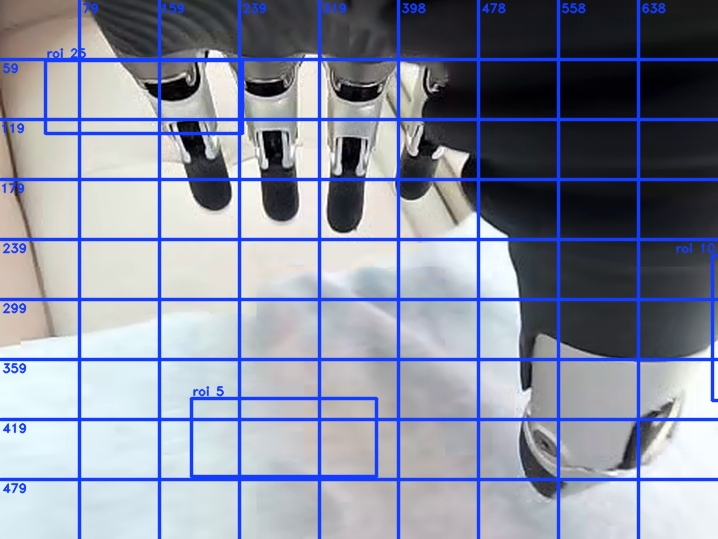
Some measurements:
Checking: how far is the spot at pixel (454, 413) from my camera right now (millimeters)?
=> approximately 193mm
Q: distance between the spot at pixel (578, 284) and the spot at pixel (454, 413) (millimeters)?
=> approximately 145mm
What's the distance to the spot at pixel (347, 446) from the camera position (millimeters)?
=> approximately 197mm
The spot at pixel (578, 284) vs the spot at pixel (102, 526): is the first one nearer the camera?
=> yes
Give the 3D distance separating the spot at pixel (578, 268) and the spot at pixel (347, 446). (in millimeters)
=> approximately 162mm
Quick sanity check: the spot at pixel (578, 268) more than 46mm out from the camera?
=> yes
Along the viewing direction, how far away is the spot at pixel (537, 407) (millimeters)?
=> approximately 80mm
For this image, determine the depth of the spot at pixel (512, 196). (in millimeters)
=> approximately 62mm
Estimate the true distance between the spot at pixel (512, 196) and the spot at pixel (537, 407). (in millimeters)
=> approximately 41mm
